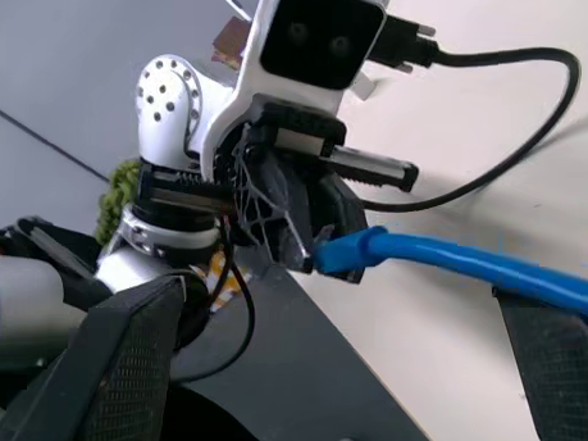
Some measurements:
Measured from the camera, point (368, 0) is 179 millimetres away.
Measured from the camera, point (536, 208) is 261 millimetres away.
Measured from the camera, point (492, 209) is 282 millimetres away.
